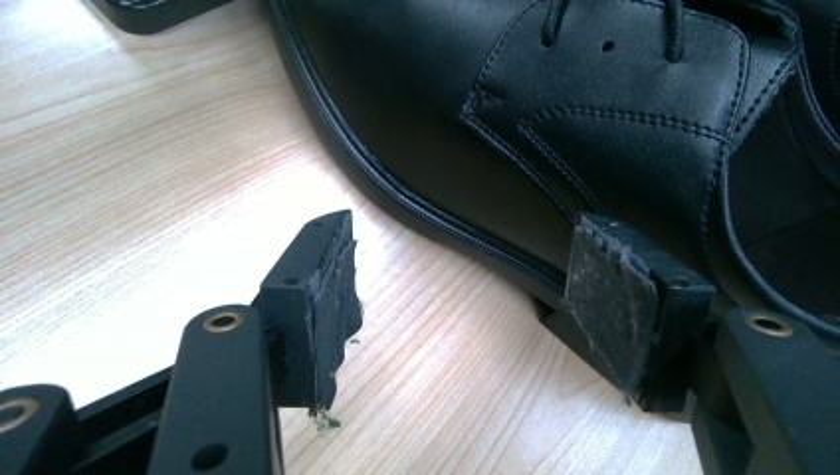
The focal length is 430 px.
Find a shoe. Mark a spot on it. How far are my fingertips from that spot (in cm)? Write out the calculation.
Where the fingertips would meet: at (458, 245), depth ≈ 11.2 cm
Shoe: at (514, 113), depth ≈ 13.1 cm
Ahead = object depth − fingertip depth = 13.1 − 11.2 = 1.9 cm
Right of the fingertips ≈ 1.9 cm
Down from the fingertips ≈ -4.0 cm
Distance = √(ahead² + right² + down²) = √(1.9² + 1.9² + (-4.0)²) = 4.8 cm
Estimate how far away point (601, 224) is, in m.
0.099
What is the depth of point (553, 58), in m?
0.126
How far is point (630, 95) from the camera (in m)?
0.117
